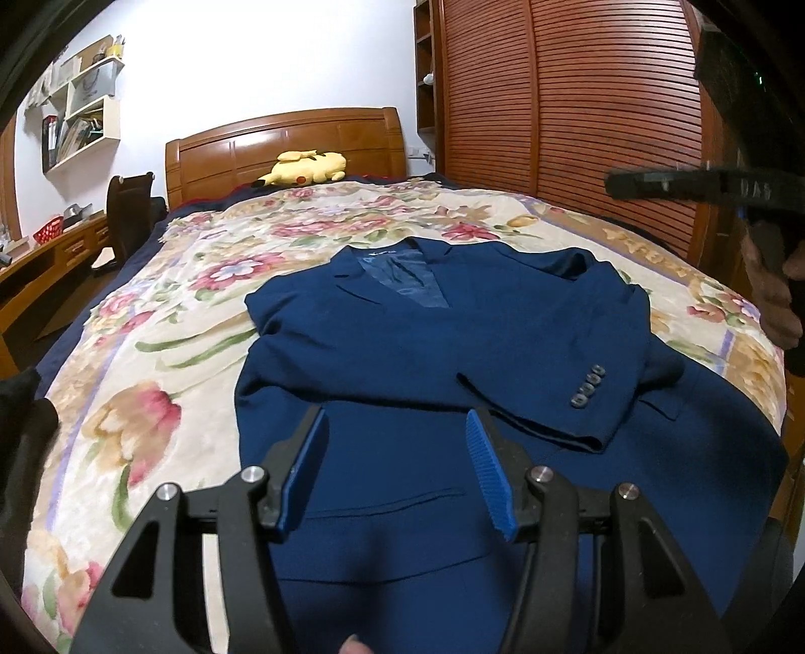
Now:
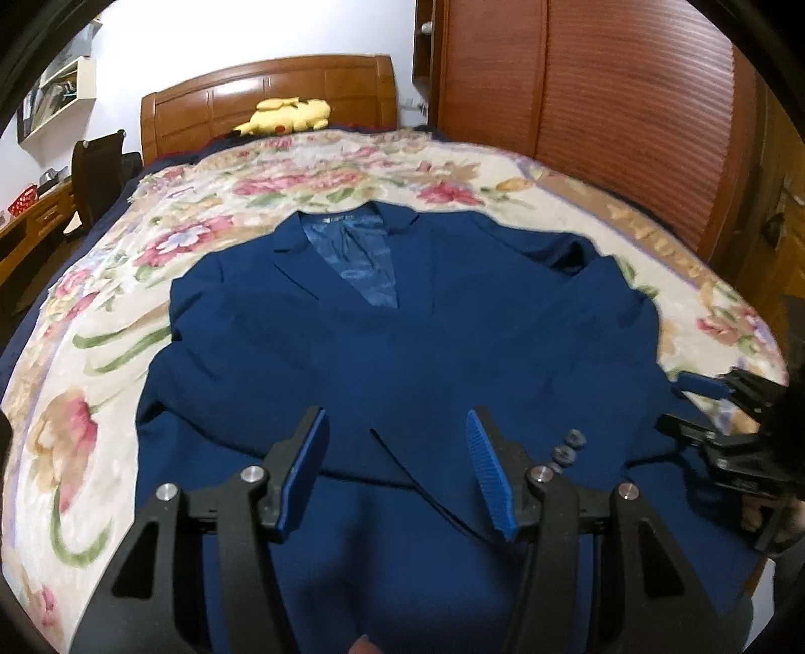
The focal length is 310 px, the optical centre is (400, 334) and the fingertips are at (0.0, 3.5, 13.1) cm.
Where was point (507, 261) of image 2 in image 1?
[529, 276]
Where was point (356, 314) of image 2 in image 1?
[421, 313]
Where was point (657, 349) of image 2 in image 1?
[653, 327]
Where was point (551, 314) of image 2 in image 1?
[566, 305]
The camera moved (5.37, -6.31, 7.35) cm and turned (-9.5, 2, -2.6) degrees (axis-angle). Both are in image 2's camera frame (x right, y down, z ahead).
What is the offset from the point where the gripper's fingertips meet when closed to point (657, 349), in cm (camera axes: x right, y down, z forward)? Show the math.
Match in image 1: (653, 327)
Lens distortion: too large to triangulate
Depth by eye ≈ 19.8 cm
Right of the camera ≈ 22.2 cm
Down from the camera ≈ 1.3 cm
From the fingertips = (right, down, depth) - fingertips = (22.2, 1.3, 19.8) - (0.0, 3.5, 13.1) = (22.2, -2.2, 6.7) cm
Between the fingers? no
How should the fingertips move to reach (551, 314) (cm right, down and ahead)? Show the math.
Match in image 1: (566, 305)
Lens distortion: noticeable, but triangulation still works here
Corrected for the turn = (566, 305) rotated by (9.5, -2, 2.6) degrees = (559, 260)
Shift in y = 260 - 314 = -54 px
Pixels from centre = 260 - 334 = -74 px
Depth = (focal length · move down - pixels from centre · move ahead) / shift = (310 · (-6.31) - (-74) · 7.35) / (-54) = (-1956.1 - (-543.9)) / (-54) = -1412.2 / (-54) = 26.2 cm
Right of the camera ≈ 14.0 cm
Down from the camera ≈ -1.9 cm
From the fingertips = (right, down, depth) - fingertips = (14.0, -1.9, 26.2) - (0.0, 3.5, 13.1) = (14.0, -5.4, 13.1) cm
Between the fingers? no
